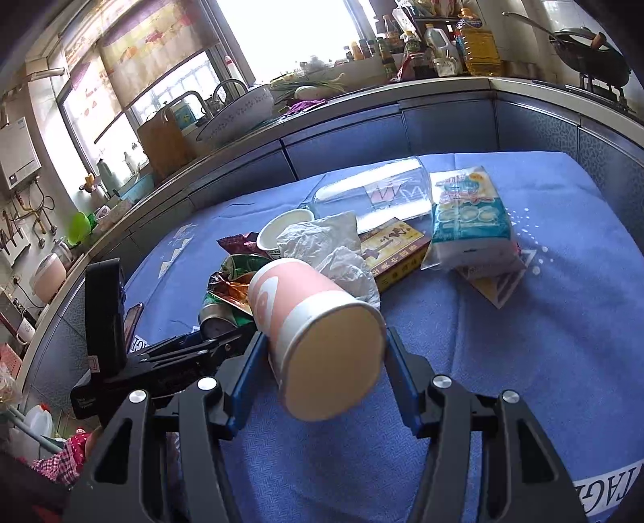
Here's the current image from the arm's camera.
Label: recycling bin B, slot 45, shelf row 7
[request] Relative to the camera, is point (347,375) farther off than point (317,118)?
[reply] no
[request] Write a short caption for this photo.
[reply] A black gripper reaches toward a pile of cups, packaging and other litter on a cloth in a kitchen.
[request] Depth comparison between point (285,324) and point (344,91): which is farther? Reply in plain English.
[reply] I think point (344,91).
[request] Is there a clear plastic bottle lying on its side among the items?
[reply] Yes, a clear plastic bottle is lying on its side behind the cup.
[request] How much more depth does point (443,198) have than point (298,321), in cm? Reply in plain English.
[reply] By about 8.8 centimetres.
[request] For this image, determine the depth of the pink paper cup at (318,338). I need it in cm. Reply in plain English.
[reply] The depth is 9.4 centimetres.
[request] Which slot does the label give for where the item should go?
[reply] Slot 45
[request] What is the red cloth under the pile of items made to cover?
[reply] The cloth is blue, not red.
